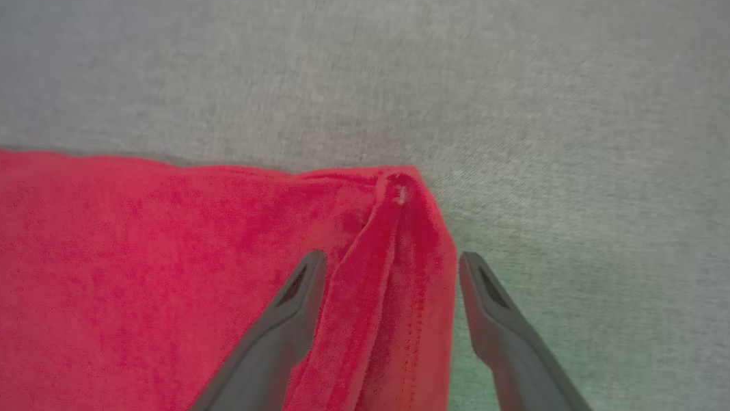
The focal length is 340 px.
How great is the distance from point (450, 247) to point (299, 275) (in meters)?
0.059

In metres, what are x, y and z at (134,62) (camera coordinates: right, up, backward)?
(-0.105, 0.065, -0.164)

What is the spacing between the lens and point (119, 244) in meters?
0.134

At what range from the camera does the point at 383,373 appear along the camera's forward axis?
11.6 centimetres

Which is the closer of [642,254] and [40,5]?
[642,254]

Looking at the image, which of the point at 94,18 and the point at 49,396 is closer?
the point at 49,396

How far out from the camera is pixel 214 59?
161mm

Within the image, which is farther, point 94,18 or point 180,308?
point 94,18

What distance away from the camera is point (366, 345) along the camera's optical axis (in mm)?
116

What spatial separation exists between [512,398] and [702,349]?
0.114m

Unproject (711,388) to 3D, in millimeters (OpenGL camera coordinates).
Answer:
(134, -70, -110)

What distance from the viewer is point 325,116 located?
148mm

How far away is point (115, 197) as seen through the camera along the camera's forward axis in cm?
13.9

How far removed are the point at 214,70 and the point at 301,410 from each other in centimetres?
14.7

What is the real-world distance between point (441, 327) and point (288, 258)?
6.3cm

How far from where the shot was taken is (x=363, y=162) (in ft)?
0.462

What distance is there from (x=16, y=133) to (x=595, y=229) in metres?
0.255

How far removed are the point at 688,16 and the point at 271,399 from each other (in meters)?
0.244

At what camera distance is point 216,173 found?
138 millimetres

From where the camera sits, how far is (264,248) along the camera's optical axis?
5.16 inches

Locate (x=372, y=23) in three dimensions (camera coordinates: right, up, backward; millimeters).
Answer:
(4, 85, -163)
